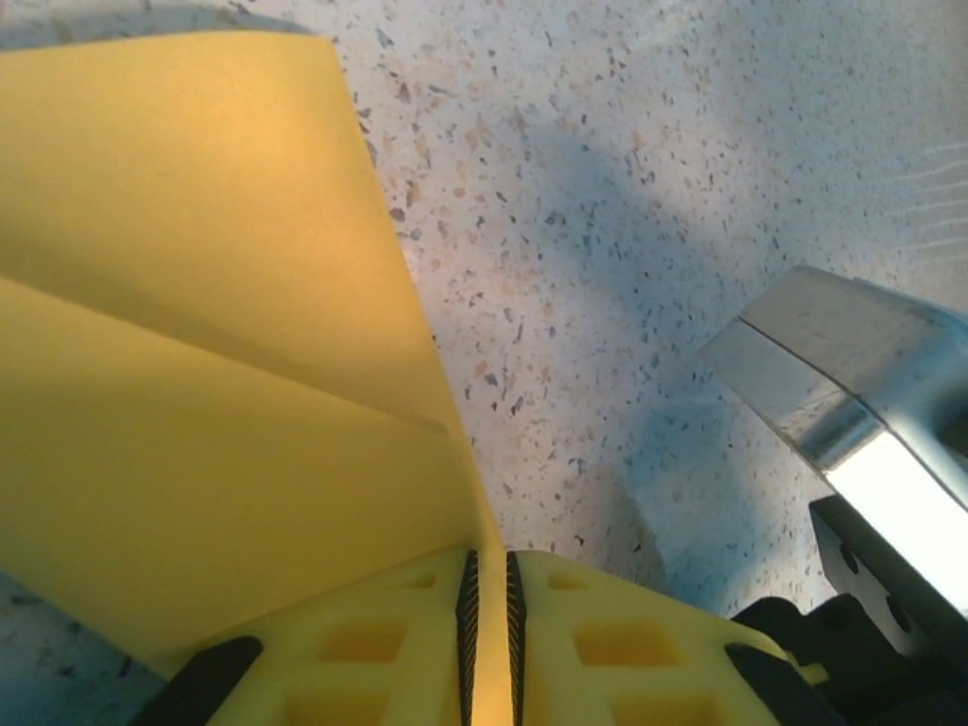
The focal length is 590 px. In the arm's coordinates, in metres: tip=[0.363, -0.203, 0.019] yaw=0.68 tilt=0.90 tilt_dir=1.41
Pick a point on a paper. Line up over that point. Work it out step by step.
Paper: at (198, 425)
Spot straight below the gripper: (474, 572)
Offset right in the picture ≈ -0.044 m
Offset up in the picture ≈ 0.025 m
Picture right, in the arm's axes = (cos(yaw), sin(yaw)) = (cos(0.68), sin(0.68)) = (0.778, 0.629)
Picture up, in the arm's axes = (-sin(yaw), cos(yaw)) = (-0.629, 0.778)
Move = offset right × picture right + offset up × picture up = -0.044 × (0.778, 0.629) + 0.025 × (-0.629, 0.778) = (-0.050, -0.008) m
Goal = tip + move = (0.363, -0.203) + (-0.050, -0.008) = (0.313, -0.211) m
Length of the move = √((-0.050)² + (-0.008)²) = 0.051 m
Already lined up (within 0.02 m)? 0.051 ≥ 0.02, so no
